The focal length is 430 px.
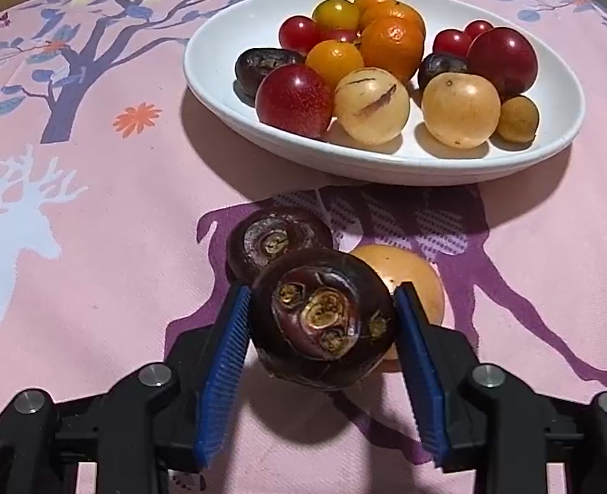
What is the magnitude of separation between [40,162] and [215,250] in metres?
0.140

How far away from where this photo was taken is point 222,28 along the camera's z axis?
0.269m

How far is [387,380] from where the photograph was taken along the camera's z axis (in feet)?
0.482

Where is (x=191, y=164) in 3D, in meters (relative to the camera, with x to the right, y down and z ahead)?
(-0.059, -0.042, 0.218)

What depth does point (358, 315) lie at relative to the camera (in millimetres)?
108

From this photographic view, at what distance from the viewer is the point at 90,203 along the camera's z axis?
20.4 centimetres

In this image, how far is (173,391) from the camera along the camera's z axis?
0.079m

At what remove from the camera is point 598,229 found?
0.185m

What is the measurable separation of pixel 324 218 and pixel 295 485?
11.6cm

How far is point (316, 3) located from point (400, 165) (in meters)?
0.231

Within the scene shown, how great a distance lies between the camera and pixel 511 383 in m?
0.076

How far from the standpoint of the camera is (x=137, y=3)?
40.6cm

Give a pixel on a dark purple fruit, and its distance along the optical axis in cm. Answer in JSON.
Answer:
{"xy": [322, 316], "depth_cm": 10.8}

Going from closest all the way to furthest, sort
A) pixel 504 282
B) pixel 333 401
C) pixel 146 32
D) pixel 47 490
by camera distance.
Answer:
pixel 47 490
pixel 333 401
pixel 504 282
pixel 146 32

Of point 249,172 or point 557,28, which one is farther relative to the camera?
point 557,28

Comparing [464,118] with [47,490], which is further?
[464,118]

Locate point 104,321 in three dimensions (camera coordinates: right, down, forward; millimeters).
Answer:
(-81, 32, 161)

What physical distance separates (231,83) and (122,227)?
113 millimetres
